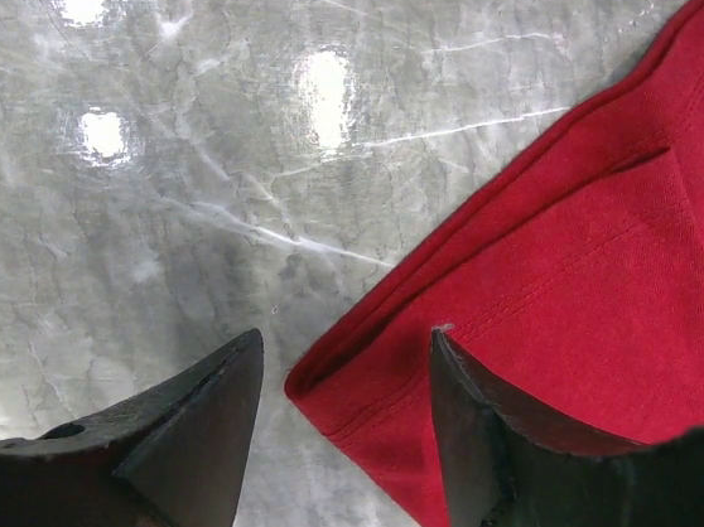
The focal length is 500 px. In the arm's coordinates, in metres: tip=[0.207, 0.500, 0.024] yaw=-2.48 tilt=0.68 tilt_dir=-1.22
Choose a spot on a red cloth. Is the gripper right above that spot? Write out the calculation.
Red cloth: pixel (593, 274)
Where the gripper would land: (338, 334)
Error right in the picture ~ 0.088 m
Error up in the picture ~ 0.015 m
Picture right, in the arm's axes = (cos(yaw), sin(yaw)) = (cos(-2.48), sin(-2.48)) = (-0.789, -0.614)
Picture up, in the arm's axes = (-sin(yaw), cos(yaw)) = (0.614, -0.789)
Move = error right * picture right + error up * picture up = 0.088 * (-0.789, -0.614) + 0.015 * (0.614, -0.789) = (-0.060, -0.066) m
Target = tip + move = (0.207, 0.500) + (-0.060, -0.066) = (0.147, 0.434) m
Length of the move = sqrt((-0.060)**2 + (-0.066)**2) = 0.089 m
Lined up (within 0.02 m)? 0.089 >= 0.02, so no
